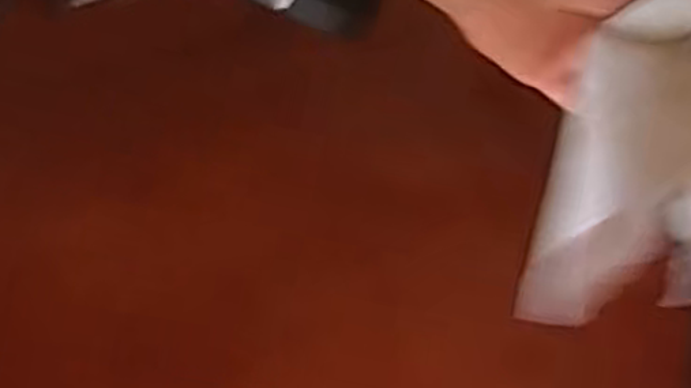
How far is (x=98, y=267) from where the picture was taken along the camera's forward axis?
0.57m

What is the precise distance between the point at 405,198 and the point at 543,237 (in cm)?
20.4

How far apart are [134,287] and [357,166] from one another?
0.471 ft

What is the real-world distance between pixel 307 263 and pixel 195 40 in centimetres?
14.9

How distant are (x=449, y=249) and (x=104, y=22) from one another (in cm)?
25.8

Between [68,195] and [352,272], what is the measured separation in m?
0.17

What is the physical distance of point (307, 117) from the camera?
0.59 meters

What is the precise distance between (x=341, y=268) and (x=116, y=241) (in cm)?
12.8

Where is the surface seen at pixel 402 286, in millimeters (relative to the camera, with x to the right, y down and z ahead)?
(33, 52, 569)

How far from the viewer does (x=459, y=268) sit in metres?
0.57

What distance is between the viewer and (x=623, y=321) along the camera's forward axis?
0.55 metres

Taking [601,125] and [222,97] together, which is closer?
[601,125]

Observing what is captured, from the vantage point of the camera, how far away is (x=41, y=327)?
1.822ft

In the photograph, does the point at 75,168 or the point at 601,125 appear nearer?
the point at 601,125

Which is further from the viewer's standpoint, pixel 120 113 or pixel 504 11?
pixel 120 113

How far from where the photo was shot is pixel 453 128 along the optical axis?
57.7cm

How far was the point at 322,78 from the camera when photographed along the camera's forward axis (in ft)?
1.92

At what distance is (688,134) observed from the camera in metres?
0.36

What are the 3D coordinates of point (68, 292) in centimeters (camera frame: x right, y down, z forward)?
(-15.3, 5.4, 56.1)

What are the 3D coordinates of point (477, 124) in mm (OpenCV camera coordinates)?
(77, -40, 575)

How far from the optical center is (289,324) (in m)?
0.56
